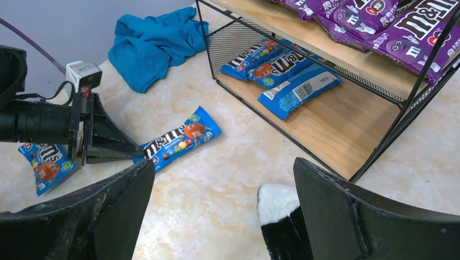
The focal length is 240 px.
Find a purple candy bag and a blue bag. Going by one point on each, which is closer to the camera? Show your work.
Purple candy bag: at (404, 43), depth ≈ 18.2 cm
Blue bag: at (315, 79), depth ≈ 37.0 cm
Comparison: 18.2 < 37.0
Answer: purple candy bag
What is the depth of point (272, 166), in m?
0.340
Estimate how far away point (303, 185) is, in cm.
13.1
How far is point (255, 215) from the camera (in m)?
0.303
